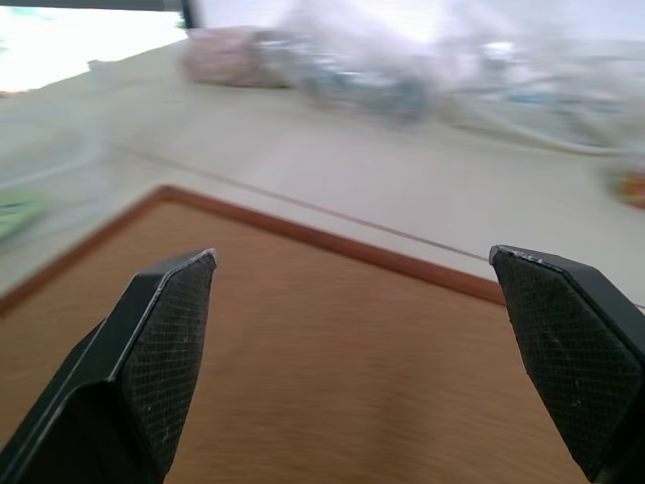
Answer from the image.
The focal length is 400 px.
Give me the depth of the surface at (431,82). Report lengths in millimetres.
Approx. 481 mm.
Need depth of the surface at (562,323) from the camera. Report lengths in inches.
Approx. 2.8 in.
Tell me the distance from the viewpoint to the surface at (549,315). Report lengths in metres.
Approx. 0.075 m.
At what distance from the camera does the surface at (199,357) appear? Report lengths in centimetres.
Approx. 8.5 cm.
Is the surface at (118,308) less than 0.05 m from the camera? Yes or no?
No.
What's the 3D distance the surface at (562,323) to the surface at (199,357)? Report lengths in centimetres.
Approx. 7.2 cm.
